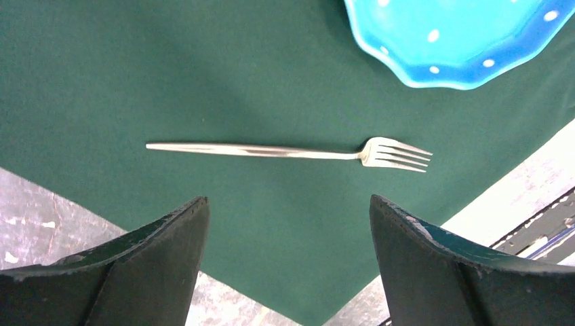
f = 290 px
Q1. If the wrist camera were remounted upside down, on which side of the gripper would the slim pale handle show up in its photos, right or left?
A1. right

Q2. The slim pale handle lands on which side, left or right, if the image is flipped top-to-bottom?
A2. left

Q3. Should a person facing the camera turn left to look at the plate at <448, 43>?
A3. yes

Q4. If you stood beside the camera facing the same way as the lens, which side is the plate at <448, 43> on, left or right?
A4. right

